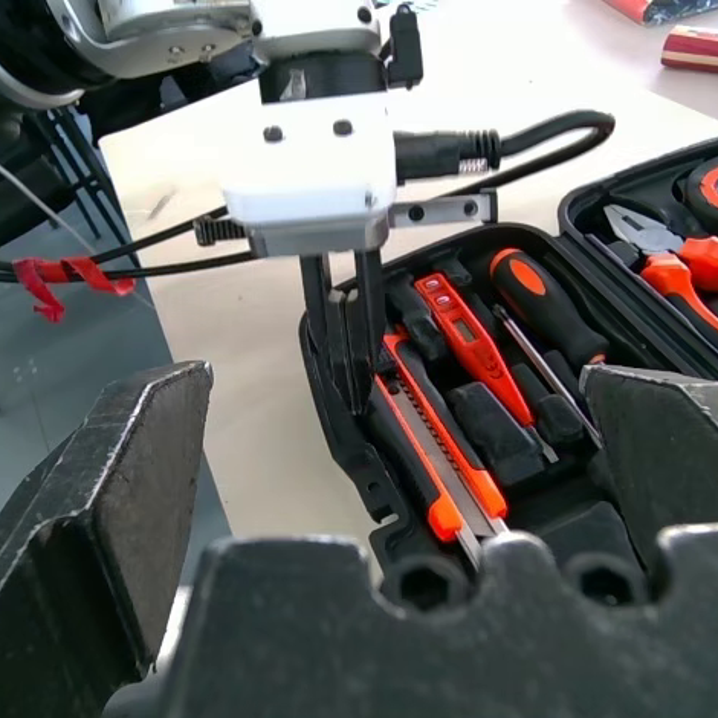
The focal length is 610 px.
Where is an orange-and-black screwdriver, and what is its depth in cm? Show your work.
Position in the image: (540, 301)
Endpoints: (529, 328), (565, 292)
Span in pixels = √((565 − 529)² + (328 − 292)²) = 51 px
Real span ≈ 2.2 cm
Depth = focal length × real span ÷ span in pixels = 610 × 2.2 ÷ 51 = 26.3 cm
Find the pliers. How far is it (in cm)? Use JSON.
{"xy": [682, 266], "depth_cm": 25.7}
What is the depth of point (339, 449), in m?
0.25
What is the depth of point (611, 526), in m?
0.21
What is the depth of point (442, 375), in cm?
27.1
